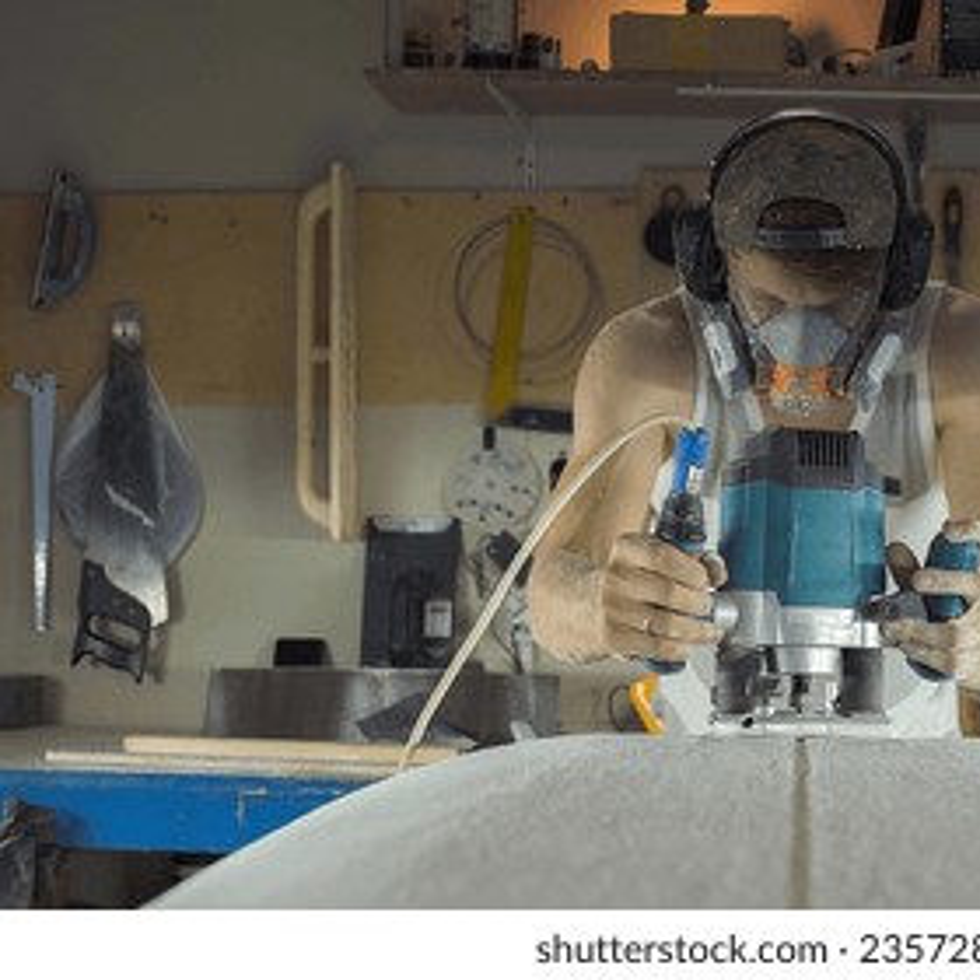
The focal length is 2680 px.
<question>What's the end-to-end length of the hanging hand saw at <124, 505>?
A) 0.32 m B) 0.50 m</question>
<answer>B)</answer>
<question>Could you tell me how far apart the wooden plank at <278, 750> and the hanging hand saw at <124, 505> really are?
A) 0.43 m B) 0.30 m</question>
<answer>A)</answer>
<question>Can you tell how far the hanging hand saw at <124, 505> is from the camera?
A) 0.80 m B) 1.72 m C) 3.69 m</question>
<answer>C)</answer>
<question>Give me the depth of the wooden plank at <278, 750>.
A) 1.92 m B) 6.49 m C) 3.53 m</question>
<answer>C)</answer>
